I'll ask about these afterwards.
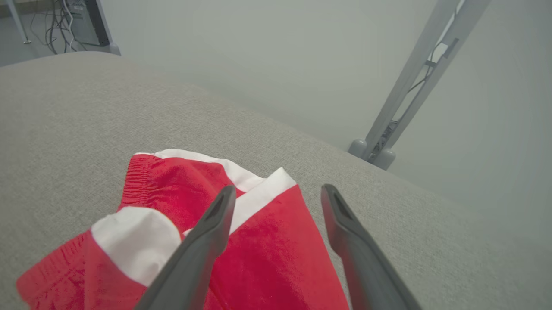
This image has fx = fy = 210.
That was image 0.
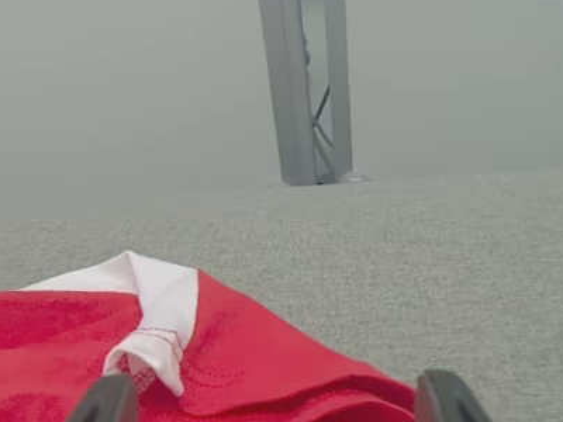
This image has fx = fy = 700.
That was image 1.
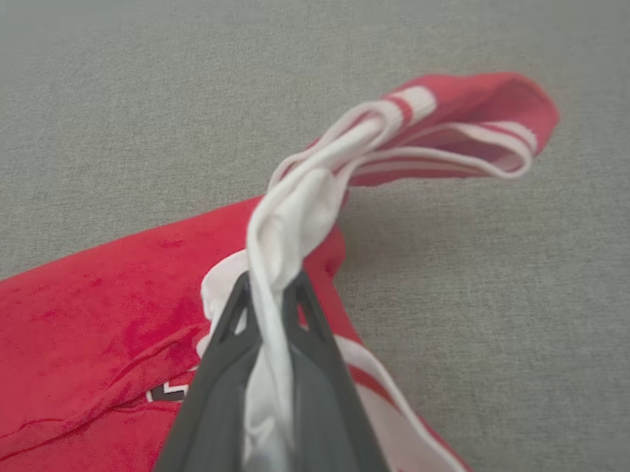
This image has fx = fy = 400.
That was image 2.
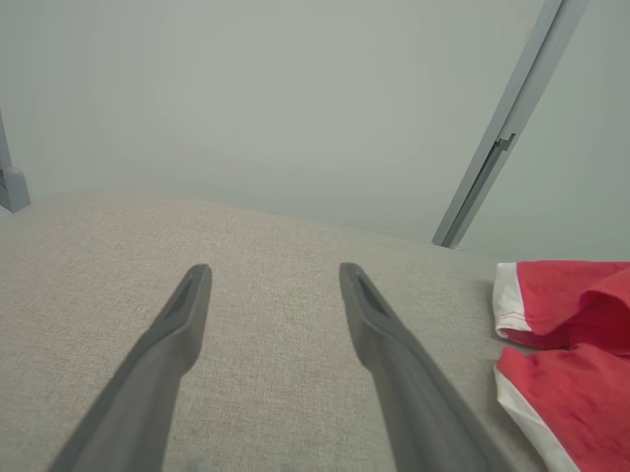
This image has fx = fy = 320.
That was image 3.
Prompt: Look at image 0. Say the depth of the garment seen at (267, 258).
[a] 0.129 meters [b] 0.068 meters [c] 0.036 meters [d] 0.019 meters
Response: [a] 0.129 meters

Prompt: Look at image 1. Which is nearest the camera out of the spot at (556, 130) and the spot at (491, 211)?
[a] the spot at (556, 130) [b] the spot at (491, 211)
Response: [b] the spot at (491, 211)

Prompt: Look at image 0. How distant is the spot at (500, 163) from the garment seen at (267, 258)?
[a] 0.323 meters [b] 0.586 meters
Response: [b] 0.586 meters

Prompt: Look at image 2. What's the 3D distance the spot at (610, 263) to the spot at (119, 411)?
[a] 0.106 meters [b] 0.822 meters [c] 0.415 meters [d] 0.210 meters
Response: [d] 0.210 meters

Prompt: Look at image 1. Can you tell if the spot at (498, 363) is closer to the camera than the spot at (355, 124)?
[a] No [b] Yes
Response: [b] Yes

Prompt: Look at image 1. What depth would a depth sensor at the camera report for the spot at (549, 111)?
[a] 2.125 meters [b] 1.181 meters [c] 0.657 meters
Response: [c] 0.657 meters

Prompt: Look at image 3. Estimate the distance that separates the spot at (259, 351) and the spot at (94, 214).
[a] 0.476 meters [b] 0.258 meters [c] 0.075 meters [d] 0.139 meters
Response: [b] 0.258 meters

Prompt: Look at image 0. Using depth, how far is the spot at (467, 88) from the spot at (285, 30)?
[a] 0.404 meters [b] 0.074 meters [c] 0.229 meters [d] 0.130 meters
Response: [a] 0.404 meters

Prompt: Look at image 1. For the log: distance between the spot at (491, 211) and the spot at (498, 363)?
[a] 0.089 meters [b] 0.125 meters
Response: [b] 0.125 meters

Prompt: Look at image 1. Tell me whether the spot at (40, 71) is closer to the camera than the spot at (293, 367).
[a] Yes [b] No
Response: [b] No

